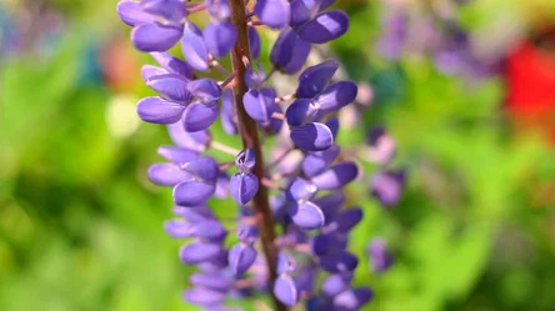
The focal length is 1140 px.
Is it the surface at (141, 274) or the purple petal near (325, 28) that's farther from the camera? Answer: The surface at (141, 274)
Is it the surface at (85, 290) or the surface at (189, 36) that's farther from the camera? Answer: The surface at (85, 290)
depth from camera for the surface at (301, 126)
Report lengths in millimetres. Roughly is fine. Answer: Approximately 319mm
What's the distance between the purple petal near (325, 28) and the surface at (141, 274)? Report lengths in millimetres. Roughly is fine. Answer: Approximately 182mm
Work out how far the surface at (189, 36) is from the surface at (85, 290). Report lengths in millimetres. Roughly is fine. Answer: Approximately 185mm
